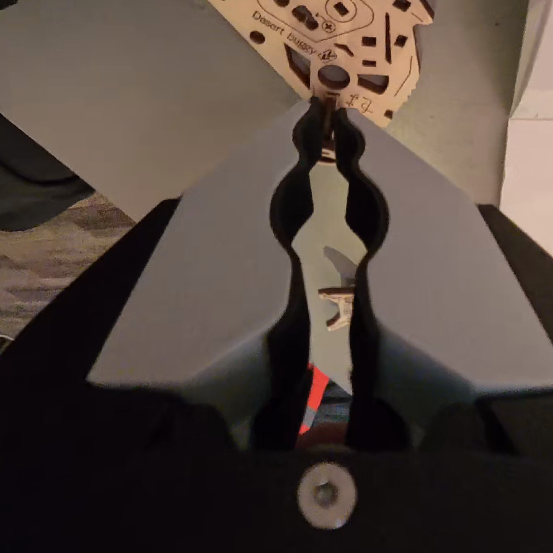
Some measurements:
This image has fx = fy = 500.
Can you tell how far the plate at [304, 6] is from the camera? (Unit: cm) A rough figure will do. 12 cm.
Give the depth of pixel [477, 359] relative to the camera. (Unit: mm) 69 mm.
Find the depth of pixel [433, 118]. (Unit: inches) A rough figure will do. 6 in.
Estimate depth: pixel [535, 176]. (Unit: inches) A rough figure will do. 6 in.
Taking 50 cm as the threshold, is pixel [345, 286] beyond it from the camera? Nope.
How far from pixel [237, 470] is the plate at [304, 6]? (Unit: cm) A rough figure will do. 11 cm.
